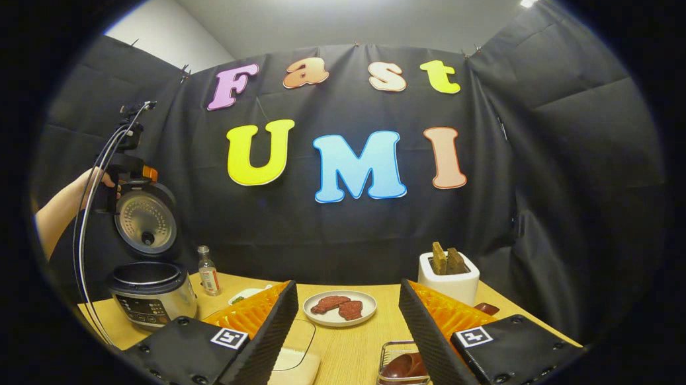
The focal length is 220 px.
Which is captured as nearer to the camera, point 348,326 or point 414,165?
point 348,326

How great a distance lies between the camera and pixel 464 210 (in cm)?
76.6

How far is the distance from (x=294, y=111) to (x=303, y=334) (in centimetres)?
88.2

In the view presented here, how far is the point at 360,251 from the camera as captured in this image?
29.54 inches

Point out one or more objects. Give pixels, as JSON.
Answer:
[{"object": "tabletop", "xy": [346, 362]}]

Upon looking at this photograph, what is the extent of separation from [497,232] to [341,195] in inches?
26.42

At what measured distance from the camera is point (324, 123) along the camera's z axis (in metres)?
0.82

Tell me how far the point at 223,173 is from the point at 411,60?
1141 mm

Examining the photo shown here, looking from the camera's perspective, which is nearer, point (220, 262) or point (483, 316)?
point (483, 316)

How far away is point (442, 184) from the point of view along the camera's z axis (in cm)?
77.6

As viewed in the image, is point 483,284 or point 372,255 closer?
point 483,284

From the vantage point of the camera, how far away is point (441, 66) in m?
0.90

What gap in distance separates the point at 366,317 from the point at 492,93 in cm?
119.7

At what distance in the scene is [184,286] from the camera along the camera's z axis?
33.2cm

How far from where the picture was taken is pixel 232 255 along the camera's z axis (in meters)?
0.77

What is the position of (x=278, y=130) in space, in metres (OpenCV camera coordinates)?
(-0.264, -0.286, 0.801)

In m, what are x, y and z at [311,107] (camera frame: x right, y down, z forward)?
(-0.134, -0.407, 0.830)

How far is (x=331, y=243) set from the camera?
2.489 feet
